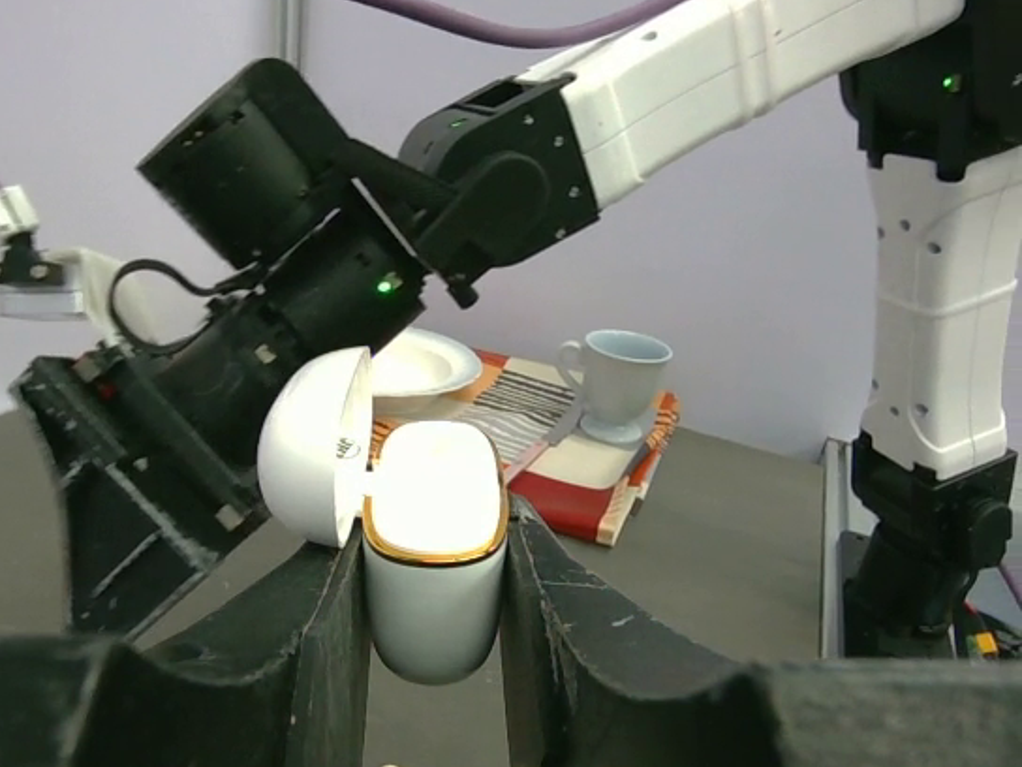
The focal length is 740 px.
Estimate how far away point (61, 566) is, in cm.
49.8
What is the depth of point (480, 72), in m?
0.836
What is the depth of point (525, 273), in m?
0.886
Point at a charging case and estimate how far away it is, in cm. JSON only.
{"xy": [431, 502], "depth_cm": 11.5}
